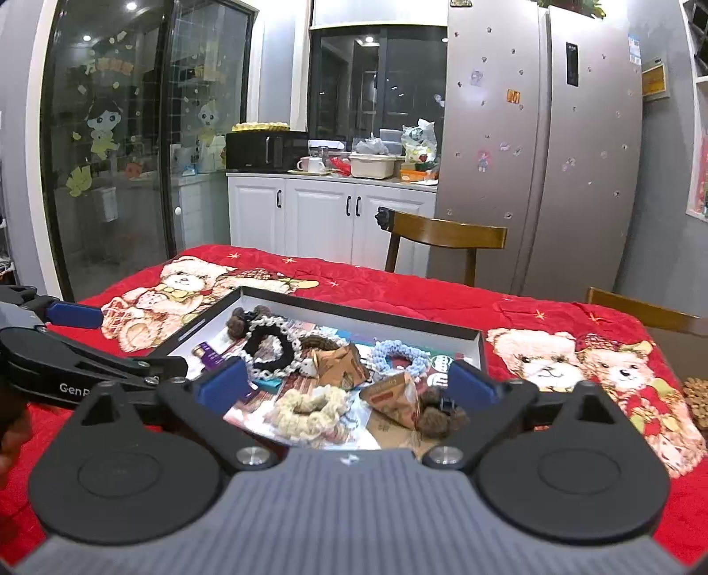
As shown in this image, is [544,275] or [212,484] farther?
[544,275]

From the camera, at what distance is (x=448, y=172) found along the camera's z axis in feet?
4.15

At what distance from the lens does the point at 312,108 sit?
7.148ft

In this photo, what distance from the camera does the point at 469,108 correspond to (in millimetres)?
1132

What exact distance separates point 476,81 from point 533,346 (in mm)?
1153

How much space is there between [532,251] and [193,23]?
7.566 feet

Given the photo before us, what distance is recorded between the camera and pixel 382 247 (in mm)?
1847

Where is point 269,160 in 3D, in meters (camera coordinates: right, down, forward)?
(-0.491, -0.733, 1.877)

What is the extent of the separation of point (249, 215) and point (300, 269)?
161.3 centimetres

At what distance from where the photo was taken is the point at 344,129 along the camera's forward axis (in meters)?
2.19

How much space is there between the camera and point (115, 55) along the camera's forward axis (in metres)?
1.04

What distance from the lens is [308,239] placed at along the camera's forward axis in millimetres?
1976

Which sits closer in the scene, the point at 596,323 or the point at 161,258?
the point at 596,323

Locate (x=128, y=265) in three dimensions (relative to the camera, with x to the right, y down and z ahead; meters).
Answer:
(-1.255, -0.090, 1.562)

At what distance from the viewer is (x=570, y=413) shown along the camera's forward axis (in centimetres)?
6.3

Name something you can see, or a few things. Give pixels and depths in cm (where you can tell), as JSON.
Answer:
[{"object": "cream scrunchie", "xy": [328, 403], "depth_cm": 25.8}, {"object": "shallow black box", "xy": [354, 310], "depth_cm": 40.2}, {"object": "blue scrunchie", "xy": [385, 350], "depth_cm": 35.1}, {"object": "wooden chair", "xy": [447, 235], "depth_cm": 105.5}, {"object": "black lace-edged scrunchie", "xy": [286, 352]}]

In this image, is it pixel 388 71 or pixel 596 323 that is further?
pixel 388 71

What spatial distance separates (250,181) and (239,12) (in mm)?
1369
